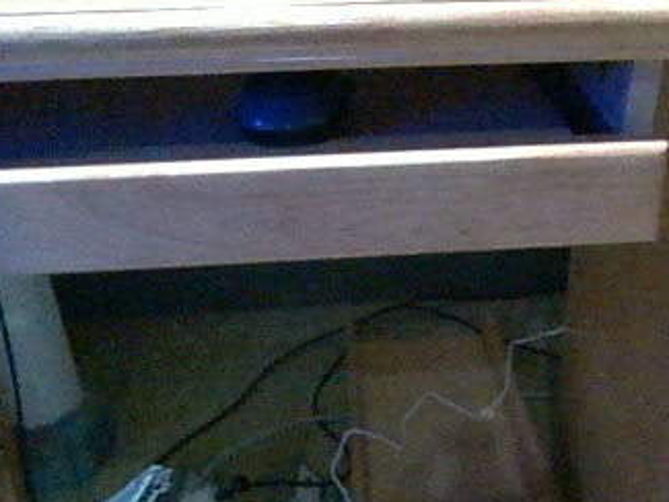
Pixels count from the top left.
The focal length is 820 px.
| depth reading for the spot at [91, 412] (cm) | 123.6 |
| the spot at [655, 169] / the spot at [373, 482] distance (cm) | 78.4 |
| the spot at [655, 169] camera distance (cm) | 34.6 |
